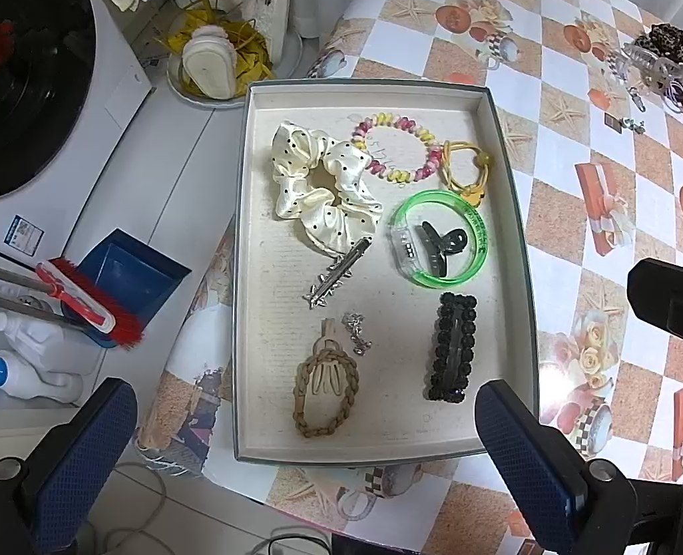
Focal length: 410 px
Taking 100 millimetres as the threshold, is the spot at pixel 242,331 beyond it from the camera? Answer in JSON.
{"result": true}
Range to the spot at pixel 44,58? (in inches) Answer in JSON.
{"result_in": 21.9}
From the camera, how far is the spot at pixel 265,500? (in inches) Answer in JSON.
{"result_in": 10.7}
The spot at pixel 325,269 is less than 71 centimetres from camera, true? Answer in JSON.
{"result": true}
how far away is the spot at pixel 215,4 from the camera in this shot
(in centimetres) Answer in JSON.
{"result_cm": 95.1}
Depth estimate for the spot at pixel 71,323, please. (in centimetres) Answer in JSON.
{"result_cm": 70.2}
